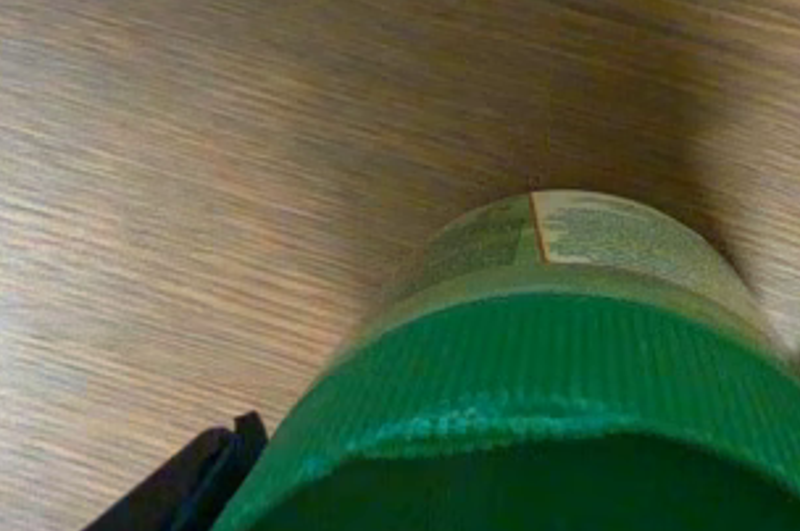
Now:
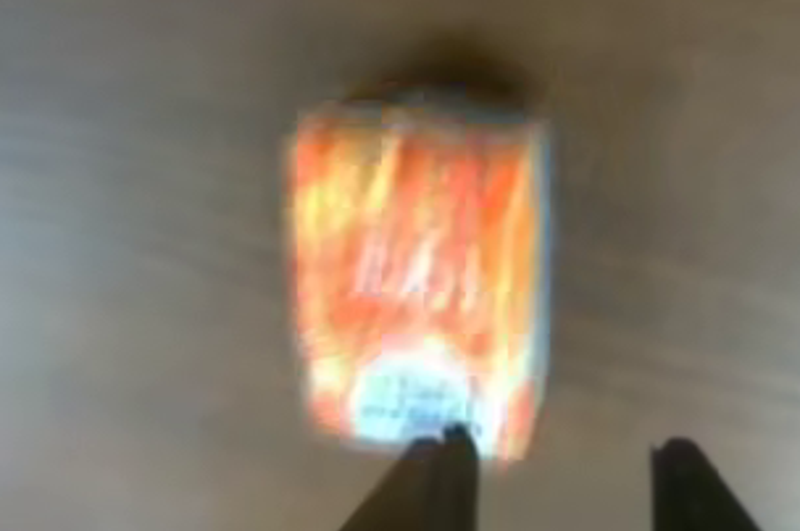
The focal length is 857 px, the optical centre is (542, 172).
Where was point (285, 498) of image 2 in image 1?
out of view
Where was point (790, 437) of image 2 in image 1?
out of view
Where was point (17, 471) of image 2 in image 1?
out of view
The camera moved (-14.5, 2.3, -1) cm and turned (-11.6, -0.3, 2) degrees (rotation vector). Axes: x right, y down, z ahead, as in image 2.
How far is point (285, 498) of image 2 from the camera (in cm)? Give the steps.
Match in image 1: out of view, so can't triangulate
Depth by eye ≈ 23.6 cm
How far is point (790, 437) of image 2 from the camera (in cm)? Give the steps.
Match in image 1: out of view, so can't triangulate
Depth by eye ≈ 21.0 cm
